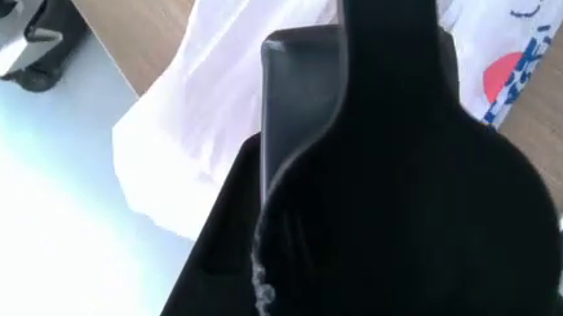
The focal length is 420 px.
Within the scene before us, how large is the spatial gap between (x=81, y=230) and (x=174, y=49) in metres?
1.277

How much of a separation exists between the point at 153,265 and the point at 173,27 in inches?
41.48

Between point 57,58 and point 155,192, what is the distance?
65.46 inches

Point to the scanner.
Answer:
(391, 221)

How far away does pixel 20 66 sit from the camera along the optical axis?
156.6 centimetres

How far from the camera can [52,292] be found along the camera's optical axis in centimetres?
146.4

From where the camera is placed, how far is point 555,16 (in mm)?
207

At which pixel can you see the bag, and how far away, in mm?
[213,89], 270 mm

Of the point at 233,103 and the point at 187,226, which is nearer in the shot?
the point at 187,226

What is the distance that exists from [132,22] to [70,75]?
1.442 meters

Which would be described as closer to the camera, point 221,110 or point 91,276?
point 221,110

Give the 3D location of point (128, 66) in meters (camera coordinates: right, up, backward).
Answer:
(-0.149, 0.090, -0.422)

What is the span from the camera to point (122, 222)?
1.403 m

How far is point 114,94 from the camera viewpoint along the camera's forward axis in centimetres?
155.4

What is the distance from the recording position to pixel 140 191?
0.231m

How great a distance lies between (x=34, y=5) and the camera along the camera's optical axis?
4.900ft

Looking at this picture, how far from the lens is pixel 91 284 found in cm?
139.7

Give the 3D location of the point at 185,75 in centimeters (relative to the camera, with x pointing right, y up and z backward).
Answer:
(-5.8, 5.1, -26.2)

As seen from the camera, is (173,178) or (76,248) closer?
(173,178)
